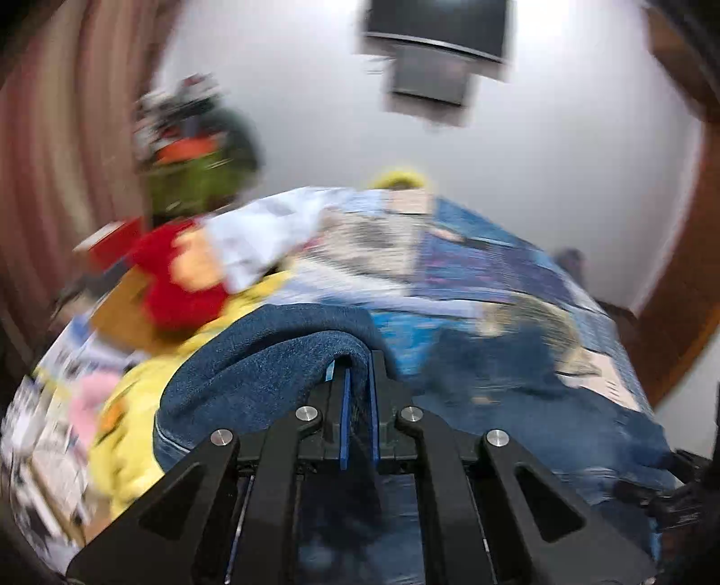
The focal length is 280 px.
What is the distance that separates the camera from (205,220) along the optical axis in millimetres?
510

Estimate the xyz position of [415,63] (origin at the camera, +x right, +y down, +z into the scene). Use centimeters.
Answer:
(26.2, -109.3, 98.1)

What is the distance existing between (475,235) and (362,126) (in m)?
0.964

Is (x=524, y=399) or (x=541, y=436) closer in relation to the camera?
(x=541, y=436)

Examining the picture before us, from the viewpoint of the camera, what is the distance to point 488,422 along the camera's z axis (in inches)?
11.82

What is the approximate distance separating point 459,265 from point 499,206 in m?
1.024

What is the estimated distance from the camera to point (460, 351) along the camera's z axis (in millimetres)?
372

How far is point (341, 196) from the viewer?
30.38 inches

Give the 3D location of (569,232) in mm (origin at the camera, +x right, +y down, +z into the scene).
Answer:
(1303, -357, 1339)

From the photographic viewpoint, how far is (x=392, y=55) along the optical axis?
3.355 ft

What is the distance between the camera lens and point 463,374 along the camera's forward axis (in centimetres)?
35.2

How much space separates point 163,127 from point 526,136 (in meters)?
2.107

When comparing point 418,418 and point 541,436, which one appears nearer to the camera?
point 418,418

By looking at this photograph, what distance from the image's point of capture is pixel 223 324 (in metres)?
0.390

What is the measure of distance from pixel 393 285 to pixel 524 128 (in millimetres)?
1292

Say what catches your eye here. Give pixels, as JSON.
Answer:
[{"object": "sleeve", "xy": [269, 360]}]

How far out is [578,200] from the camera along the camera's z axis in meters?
1.213

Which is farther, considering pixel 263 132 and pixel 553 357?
pixel 263 132
